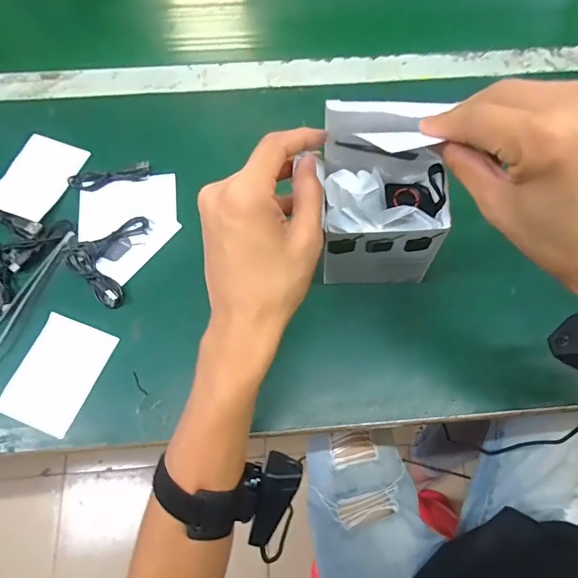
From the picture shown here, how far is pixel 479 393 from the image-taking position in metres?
0.421

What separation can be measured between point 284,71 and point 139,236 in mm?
266

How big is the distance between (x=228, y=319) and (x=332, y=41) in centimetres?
65.5

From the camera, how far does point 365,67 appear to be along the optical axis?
0.536 metres

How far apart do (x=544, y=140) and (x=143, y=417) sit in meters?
0.372

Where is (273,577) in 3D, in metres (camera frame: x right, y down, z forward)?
(-0.033, 0.691, 0.960)

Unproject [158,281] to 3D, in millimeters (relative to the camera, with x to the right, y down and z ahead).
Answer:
(-129, -4, 451)

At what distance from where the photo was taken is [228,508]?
30.0 cm

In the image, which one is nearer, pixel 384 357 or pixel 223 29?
pixel 384 357

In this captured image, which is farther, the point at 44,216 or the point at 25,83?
the point at 25,83

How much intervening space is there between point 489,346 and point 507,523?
22.0 centimetres

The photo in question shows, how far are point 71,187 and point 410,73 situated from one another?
0.407m

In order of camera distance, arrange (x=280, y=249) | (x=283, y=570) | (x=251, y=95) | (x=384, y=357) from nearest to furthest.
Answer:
1. (x=280, y=249)
2. (x=384, y=357)
3. (x=251, y=95)
4. (x=283, y=570)

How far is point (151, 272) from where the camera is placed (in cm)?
45.3

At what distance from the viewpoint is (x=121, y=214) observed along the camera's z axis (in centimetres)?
47.2

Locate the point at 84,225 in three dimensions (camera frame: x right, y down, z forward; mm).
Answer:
(-208, -61, 472)

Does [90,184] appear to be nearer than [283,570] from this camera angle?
Yes

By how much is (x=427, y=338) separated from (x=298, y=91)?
0.322m

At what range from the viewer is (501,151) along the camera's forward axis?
204 mm

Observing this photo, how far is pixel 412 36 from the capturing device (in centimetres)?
70.7

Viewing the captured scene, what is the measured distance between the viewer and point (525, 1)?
2.037 ft

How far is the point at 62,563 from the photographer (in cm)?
101.3

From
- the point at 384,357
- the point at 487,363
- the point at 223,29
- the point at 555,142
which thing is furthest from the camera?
the point at 223,29
